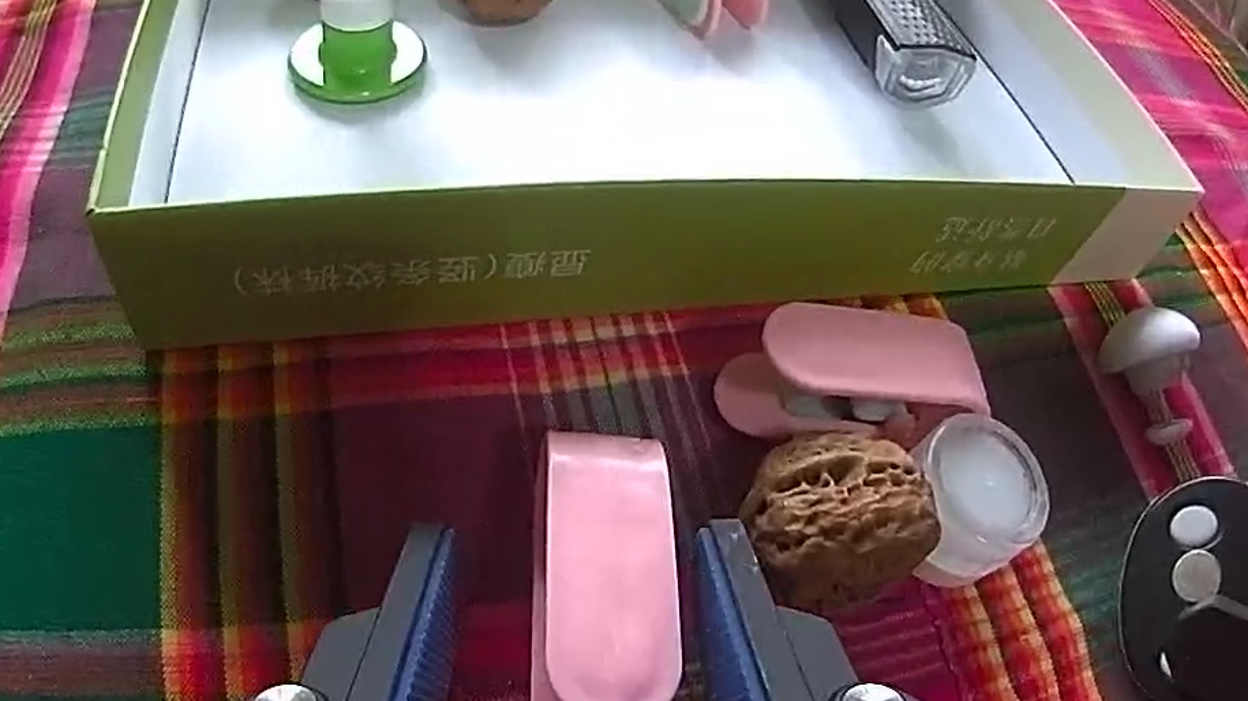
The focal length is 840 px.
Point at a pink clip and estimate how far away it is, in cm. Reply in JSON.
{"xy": [607, 606], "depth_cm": 10.4}
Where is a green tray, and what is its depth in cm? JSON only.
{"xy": [613, 259], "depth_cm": 14.3}
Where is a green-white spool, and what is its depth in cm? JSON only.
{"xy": [352, 6], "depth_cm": 16.5}
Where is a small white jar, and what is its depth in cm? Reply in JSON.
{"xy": [984, 497], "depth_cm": 12.9}
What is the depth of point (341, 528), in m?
0.128
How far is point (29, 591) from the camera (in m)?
0.112
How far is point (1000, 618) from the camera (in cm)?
13.3
